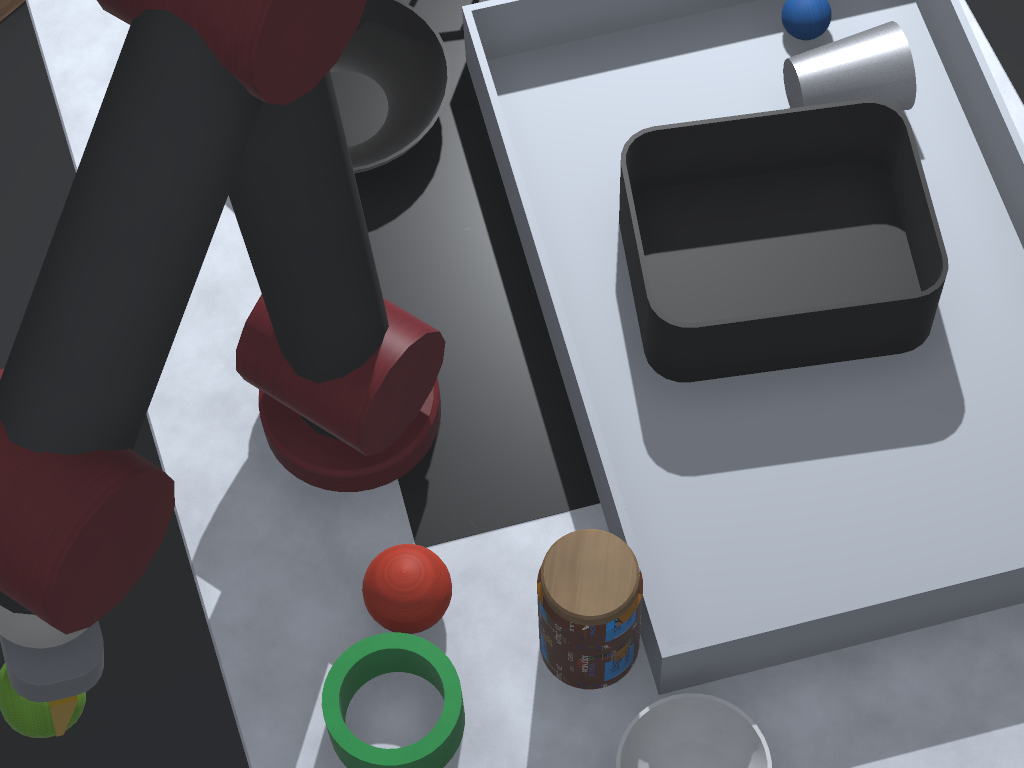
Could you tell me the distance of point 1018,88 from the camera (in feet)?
9.77

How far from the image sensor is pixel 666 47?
1.87 metres

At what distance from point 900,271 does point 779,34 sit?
0.26 m

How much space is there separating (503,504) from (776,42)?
0.50 meters

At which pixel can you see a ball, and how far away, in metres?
(806, 18), 1.831 metres

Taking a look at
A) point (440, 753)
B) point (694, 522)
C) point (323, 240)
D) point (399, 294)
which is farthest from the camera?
point (399, 294)

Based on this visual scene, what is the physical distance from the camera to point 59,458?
118.6cm

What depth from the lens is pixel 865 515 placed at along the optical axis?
5.410 ft

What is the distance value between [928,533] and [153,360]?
68.8 centimetres

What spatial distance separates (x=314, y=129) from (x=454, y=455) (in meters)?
0.45

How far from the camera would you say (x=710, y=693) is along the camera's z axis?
158.8 cm

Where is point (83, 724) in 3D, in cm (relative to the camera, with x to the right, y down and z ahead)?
(-51.2, 40.7, 257.4)

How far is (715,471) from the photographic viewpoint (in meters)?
1.67

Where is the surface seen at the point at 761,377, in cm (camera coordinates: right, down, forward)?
(19.8, -0.5, 170.9)

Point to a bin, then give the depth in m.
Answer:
(779, 240), 1.765 m

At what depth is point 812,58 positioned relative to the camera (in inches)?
69.91

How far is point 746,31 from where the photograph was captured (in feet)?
6.14

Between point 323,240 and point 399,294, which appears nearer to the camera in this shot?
point 323,240

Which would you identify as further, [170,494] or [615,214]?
[615,214]
